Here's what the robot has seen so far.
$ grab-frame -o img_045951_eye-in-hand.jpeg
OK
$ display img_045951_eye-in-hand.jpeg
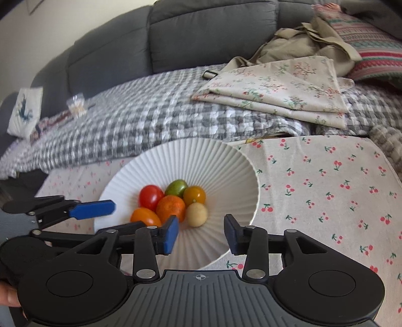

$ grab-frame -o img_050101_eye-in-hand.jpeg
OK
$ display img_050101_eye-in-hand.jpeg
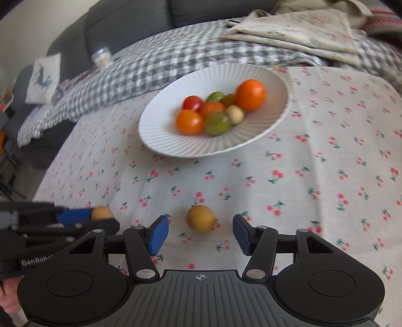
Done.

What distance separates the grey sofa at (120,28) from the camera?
~70.5 cm
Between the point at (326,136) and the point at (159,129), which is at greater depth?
The point at (159,129)
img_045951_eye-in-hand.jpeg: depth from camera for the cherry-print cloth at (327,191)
~20.6 cm
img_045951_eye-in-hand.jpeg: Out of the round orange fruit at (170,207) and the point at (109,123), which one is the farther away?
The point at (109,123)
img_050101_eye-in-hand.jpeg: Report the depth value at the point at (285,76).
~27.1 cm
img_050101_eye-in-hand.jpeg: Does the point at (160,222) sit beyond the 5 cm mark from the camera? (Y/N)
Y
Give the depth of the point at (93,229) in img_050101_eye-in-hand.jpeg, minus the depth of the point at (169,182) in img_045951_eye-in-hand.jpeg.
-12.9 cm
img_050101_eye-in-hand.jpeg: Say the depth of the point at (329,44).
~24.2 cm
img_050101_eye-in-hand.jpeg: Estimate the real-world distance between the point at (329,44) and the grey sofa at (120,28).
~98.0 cm
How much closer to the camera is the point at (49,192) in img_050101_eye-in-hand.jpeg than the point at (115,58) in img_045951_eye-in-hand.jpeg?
40.9 cm
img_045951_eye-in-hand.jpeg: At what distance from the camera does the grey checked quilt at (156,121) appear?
~36.7 cm
